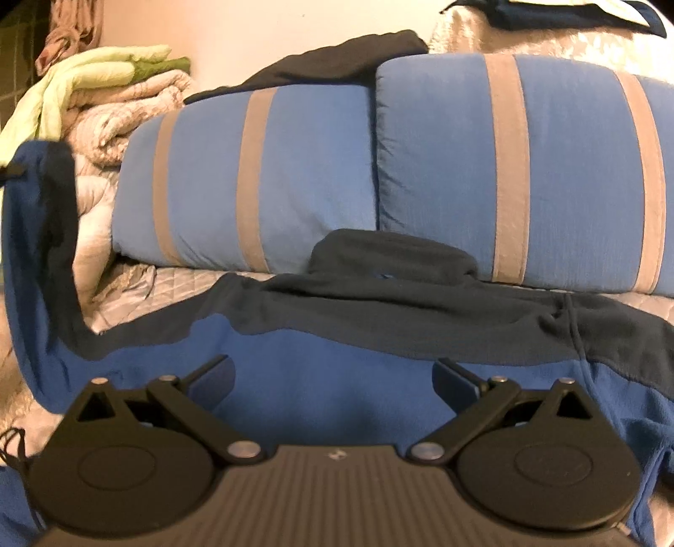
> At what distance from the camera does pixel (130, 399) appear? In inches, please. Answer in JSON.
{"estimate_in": 2.8}
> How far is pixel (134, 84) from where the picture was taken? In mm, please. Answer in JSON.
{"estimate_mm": 557}
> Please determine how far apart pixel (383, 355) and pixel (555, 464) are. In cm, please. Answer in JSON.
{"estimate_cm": 24.3}
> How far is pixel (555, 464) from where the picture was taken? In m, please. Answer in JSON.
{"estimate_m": 0.042}
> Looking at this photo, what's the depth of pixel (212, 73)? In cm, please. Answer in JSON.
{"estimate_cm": 72.4}
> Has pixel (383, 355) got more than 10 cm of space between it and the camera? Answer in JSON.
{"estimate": true}
